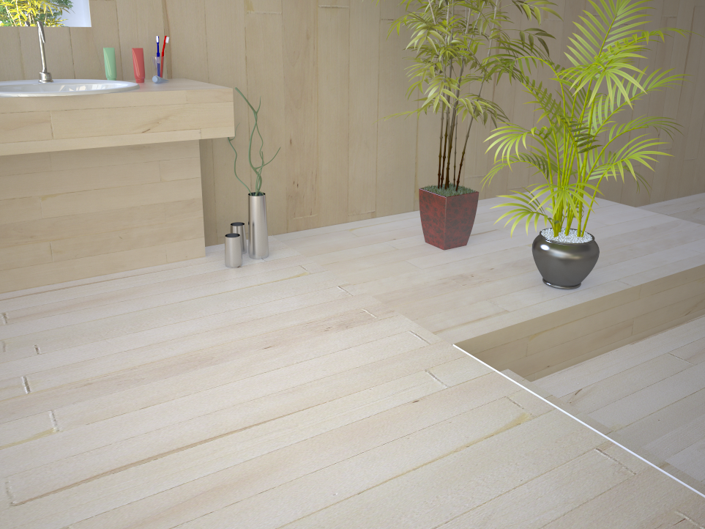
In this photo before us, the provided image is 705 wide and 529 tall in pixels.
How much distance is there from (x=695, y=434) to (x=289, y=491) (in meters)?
1.42

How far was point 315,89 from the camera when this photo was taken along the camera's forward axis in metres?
3.10

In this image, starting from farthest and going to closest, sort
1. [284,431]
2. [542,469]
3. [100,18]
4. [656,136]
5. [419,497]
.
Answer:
1. [656,136]
2. [100,18]
3. [284,431]
4. [542,469]
5. [419,497]

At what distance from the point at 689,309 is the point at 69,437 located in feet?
8.49

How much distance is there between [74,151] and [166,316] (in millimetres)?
757

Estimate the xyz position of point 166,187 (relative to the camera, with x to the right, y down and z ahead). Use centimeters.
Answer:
(-78, -33, 272)

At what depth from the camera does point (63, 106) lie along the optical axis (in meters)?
2.05

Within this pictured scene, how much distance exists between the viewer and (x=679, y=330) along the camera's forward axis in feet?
9.41

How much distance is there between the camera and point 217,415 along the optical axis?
5.75 feet

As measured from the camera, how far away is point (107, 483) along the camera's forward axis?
1.49 meters

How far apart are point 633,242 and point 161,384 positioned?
7.76 ft

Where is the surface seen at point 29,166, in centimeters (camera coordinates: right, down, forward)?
(-121, -37, 241)

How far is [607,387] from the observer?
7.94 feet

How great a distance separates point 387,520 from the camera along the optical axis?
1398mm

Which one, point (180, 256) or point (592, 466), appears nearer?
point (592, 466)

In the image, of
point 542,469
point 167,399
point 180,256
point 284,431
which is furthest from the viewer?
point 180,256

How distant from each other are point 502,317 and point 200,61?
1.66 m

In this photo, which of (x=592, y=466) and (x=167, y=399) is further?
(x=167, y=399)

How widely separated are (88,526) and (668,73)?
4.66 m

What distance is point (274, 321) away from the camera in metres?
2.30

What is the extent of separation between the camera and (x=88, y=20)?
2.48 meters

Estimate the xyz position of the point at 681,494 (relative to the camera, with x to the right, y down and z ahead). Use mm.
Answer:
(735, 512, 1485)

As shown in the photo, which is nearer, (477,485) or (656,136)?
(477,485)
